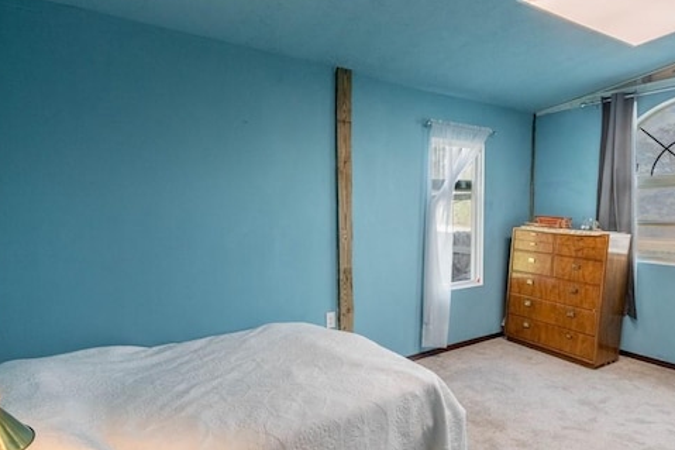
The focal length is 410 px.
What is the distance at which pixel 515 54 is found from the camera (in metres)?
2.99

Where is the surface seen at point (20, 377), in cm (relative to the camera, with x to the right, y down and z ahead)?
(-129, 62, 168)

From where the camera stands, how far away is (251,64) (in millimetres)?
2681

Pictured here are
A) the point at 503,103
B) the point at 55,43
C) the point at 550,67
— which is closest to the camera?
the point at 55,43

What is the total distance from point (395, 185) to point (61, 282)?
237cm

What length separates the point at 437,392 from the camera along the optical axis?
1.80 meters

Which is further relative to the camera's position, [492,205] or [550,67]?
[492,205]

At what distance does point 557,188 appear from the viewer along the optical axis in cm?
419

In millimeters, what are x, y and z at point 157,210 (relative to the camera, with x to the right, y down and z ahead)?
(-1041, -79, 2385)

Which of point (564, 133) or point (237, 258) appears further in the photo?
point (564, 133)

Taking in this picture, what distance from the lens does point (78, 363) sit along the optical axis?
75.3 inches

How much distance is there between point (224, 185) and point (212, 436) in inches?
62.1

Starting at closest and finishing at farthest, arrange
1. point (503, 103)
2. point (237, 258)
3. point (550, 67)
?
point (237, 258), point (550, 67), point (503, 103)

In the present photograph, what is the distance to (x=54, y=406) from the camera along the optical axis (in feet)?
4.73

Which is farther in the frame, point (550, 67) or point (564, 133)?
point (564, 133)

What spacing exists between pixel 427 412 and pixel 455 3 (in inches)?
85.5

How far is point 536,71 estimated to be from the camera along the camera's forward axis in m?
3.31

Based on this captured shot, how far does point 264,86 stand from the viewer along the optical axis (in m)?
2.73

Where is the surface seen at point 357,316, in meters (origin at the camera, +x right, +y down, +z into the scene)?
(0.16, 0.73, 3.20)

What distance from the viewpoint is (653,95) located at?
3.49 meters

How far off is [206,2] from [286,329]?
1.85 m

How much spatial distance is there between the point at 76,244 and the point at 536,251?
3.68 metres

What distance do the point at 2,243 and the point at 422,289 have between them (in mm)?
2874
